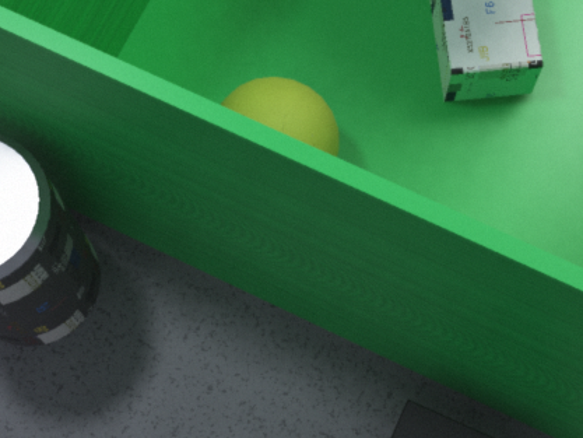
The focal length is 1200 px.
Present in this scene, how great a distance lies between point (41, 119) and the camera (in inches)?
18.37

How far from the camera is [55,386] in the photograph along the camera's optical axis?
0.573m

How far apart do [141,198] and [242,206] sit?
7.7cm

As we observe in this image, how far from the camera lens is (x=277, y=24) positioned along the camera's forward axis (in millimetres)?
623

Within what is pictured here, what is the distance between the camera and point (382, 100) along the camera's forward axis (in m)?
0.609

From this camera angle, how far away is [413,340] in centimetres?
51.4

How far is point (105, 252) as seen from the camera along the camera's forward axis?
1.944 ft

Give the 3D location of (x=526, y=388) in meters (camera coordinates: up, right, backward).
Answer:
(-0.070, 0.098, -0.497)

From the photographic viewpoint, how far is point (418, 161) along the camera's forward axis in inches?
23.57

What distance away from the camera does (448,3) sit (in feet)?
1.923

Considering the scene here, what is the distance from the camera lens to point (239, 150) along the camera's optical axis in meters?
0.385

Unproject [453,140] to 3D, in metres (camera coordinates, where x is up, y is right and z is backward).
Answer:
(0.039, 0.081, -0.602)

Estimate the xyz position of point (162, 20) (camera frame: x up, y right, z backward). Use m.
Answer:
(0.103, -0.067, -0.625)
